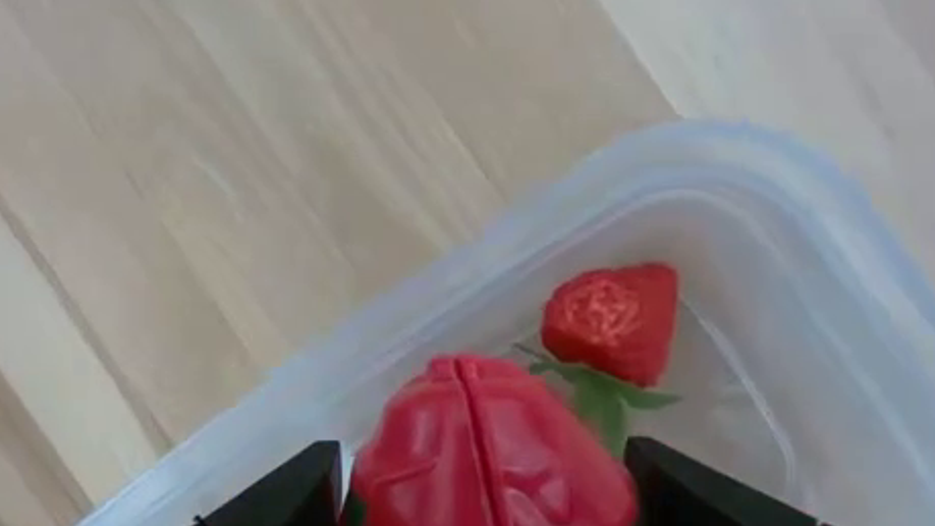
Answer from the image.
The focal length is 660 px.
which way in the cam pic up or down so the jaws face the strawberry seen at (612, 308)
Answer in JSON.
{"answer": "up"}
Sideways adjustment for the strawberry seen at (612, 308) (mm)? Answer in JSON. Use signs: + is right.
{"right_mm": 33}
